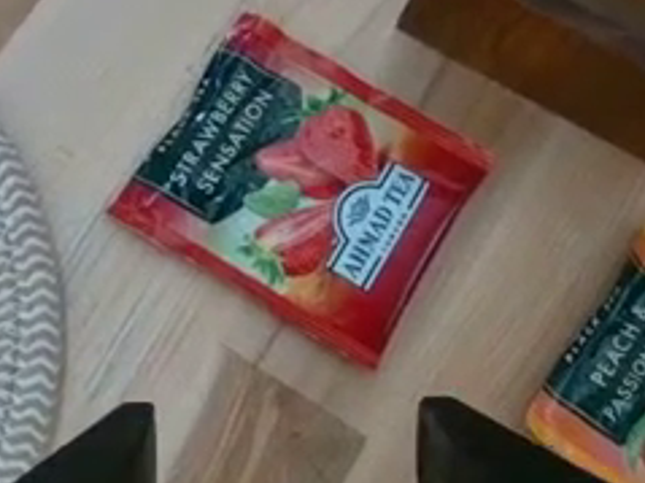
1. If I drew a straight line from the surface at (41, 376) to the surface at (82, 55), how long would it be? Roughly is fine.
8 cm
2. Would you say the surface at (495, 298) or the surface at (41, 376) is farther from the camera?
the surface at (495, 298)
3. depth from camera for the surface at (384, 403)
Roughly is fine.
21 cm
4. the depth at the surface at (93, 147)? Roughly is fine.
22 cm
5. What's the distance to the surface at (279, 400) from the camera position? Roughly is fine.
21 cm
